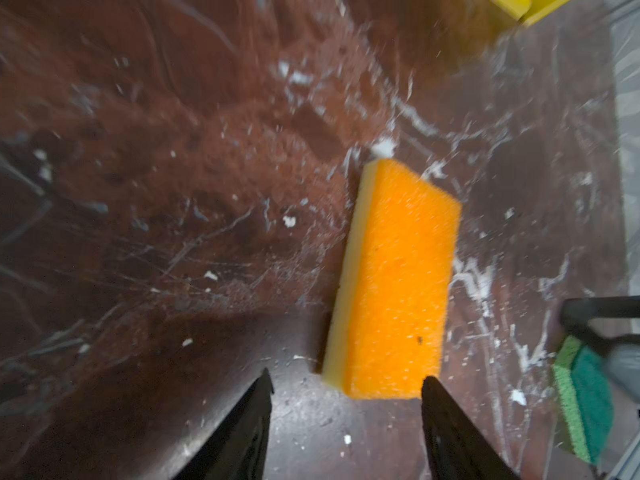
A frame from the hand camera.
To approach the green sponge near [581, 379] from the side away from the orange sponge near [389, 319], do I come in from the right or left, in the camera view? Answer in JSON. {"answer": "right"}
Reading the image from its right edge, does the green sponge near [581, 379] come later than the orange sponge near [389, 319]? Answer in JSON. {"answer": "no"}
